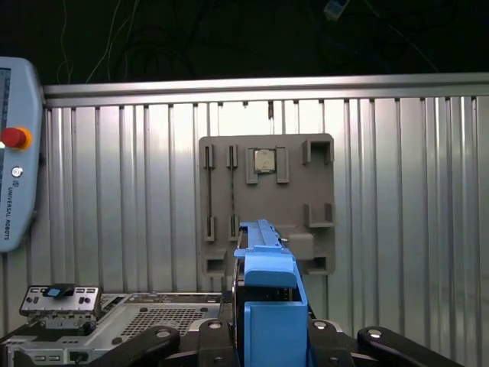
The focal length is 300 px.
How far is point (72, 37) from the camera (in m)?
1.340
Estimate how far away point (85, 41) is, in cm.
133.8
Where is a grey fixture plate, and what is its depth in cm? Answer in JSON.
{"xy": [267, 202], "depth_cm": 46.9}
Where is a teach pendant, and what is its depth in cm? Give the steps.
Location: (15, 153)
Edge pixels: (21, 58), (21, 241)
Size in pixels = 241 - 58 = 183 px
Physical size: about 27.8 cm
Depth = focal length * physical size / size in pixels = 300 * 27.8 / 183 = 45.6 cm
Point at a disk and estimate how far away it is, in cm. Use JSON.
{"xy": [267, 298], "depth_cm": 10.7}
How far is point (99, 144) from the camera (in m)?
0.485
